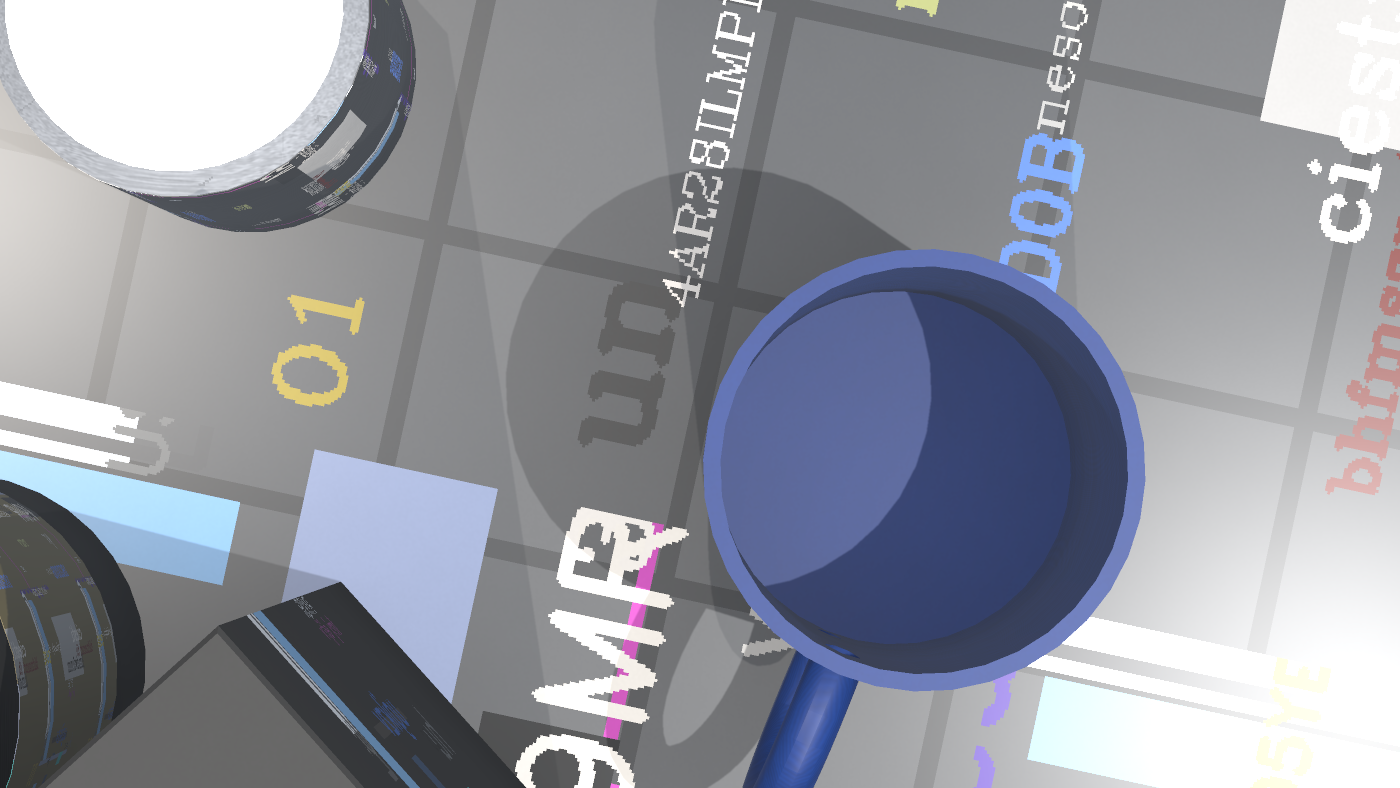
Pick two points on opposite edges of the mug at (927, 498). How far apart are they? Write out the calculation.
Physical size ≈ 7.6 cm
Edges: (896, 251), (952, 689)
Size in the image = √((952 - 896)² + (689 - 251)²) = 442 px
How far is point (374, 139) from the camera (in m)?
0.768
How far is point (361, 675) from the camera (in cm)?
71.5
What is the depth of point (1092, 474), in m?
0.763
